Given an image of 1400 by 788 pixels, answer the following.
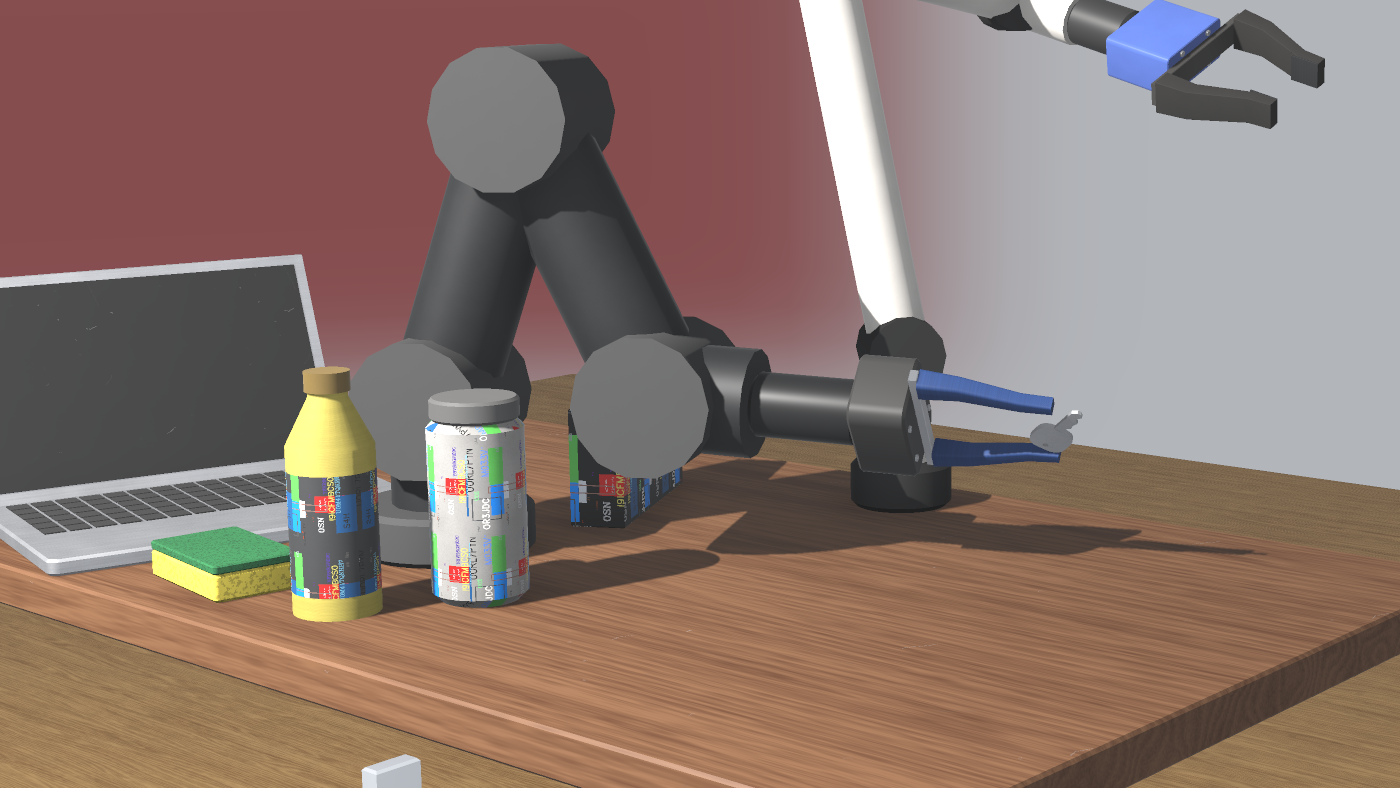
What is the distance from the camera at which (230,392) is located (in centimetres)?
184.5

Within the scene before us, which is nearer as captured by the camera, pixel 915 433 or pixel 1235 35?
pixel 915 433

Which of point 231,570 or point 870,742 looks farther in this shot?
point 231,570

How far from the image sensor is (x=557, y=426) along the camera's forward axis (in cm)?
208.1

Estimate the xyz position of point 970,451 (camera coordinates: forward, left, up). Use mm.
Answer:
(1526, -185, -39)

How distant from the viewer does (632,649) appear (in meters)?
1.36

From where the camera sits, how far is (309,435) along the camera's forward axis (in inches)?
55.76

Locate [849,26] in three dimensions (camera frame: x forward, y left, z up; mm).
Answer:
(1649, -111, 272)

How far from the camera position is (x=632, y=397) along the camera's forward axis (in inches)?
59.84

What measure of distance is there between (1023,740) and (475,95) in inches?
23.42

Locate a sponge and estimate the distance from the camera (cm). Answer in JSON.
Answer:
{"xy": [223, 563], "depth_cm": 148.3}

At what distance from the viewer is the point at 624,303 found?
1527mm

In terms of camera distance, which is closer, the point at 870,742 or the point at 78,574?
the point at 870,742

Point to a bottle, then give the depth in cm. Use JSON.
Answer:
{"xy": [332, 504], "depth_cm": 141.7}

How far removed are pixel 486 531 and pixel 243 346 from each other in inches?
19.72

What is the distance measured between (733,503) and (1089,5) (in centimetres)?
49.8

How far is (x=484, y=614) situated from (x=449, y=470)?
9.6 centimetres

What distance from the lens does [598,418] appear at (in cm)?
152.9

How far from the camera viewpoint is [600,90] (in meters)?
1.56
